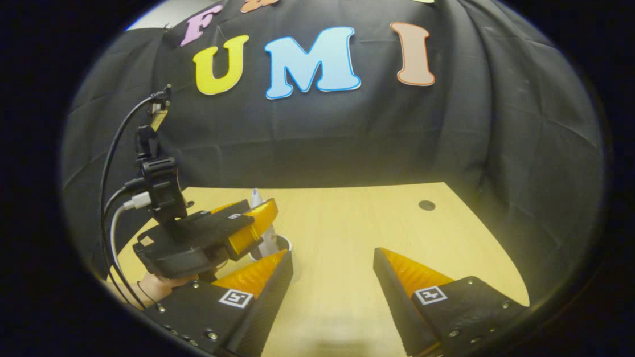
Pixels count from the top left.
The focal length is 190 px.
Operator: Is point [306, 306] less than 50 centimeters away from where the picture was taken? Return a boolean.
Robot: True
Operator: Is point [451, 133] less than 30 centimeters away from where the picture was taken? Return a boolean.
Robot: False
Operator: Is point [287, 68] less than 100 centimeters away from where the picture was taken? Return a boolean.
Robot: True
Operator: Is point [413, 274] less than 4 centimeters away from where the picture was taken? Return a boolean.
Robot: False
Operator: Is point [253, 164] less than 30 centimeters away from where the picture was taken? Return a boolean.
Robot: False
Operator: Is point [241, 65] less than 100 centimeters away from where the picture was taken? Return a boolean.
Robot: True
